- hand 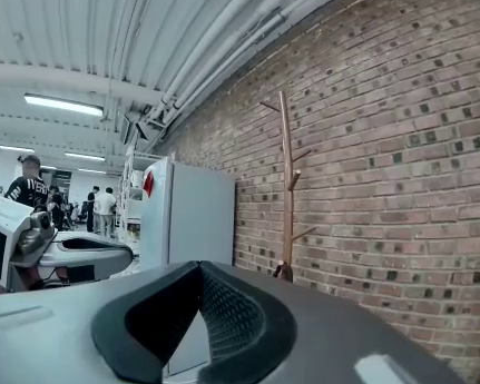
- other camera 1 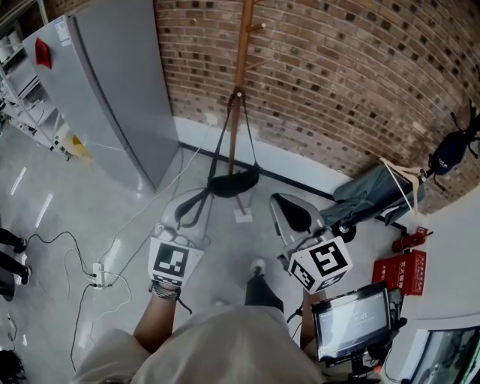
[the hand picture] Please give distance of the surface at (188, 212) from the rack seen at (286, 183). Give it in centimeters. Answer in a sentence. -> The rack seen at (286, 183) lies at a distance from the surface at (188, 212) of about 59.8 cm.
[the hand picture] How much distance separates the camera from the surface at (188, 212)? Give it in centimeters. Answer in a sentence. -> The camera sees the surface at (188, 212) at a depth of 95.0 cm.
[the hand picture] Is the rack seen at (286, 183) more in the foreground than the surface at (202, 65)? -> Yes
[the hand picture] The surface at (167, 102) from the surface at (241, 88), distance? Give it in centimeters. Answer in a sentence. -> The distance separating the surface at (167, 102) and the surface at (241, 88) is roughly 100.1 cm.
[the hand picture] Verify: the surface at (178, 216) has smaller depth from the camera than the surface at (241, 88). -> Yes
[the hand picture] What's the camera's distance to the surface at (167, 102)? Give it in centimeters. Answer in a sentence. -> Along the camera's viewing axis, the surface at (167, 102) is 176.6 cm out.
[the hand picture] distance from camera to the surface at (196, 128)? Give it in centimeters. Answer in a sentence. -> The distance from the camera to the surface at (196, 128) is 192.4 cm.
